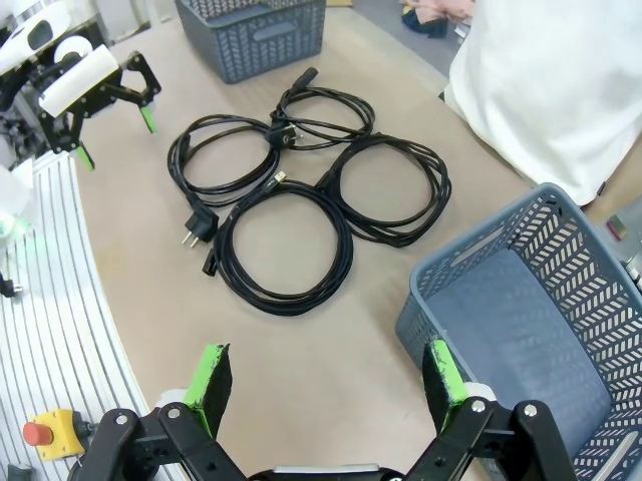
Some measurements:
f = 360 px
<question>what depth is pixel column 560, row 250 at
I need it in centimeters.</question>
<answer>36.2 cm</answer>
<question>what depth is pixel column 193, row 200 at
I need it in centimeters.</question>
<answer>44.3 cm</answer>
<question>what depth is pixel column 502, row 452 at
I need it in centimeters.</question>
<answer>8.6 cm</answer>
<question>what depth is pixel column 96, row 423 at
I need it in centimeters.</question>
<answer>44.8 cm</answer>
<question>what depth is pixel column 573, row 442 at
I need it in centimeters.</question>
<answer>31.9 cm</answer>
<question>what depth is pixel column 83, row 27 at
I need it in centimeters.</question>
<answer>25.0 cm</answer>
